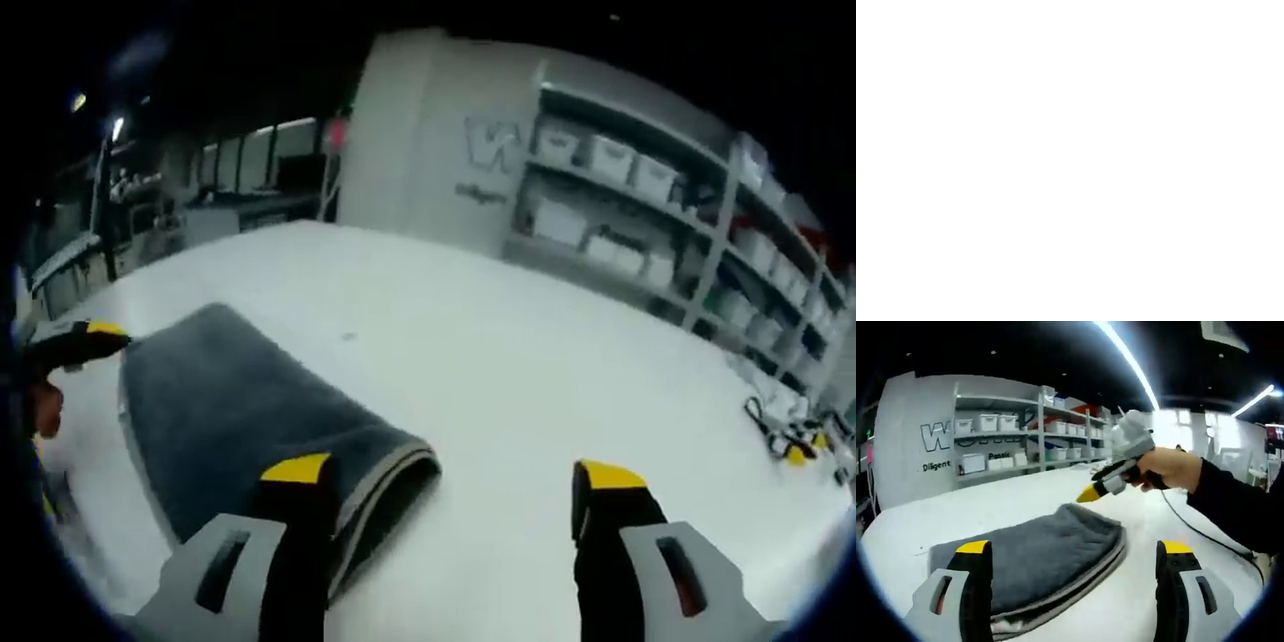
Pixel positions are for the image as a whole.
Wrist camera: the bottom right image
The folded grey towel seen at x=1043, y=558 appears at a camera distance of 0.175 m.
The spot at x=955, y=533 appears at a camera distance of 0.247 m.
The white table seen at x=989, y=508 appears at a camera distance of 0.422 m.
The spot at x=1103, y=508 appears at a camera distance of 0.417 m.
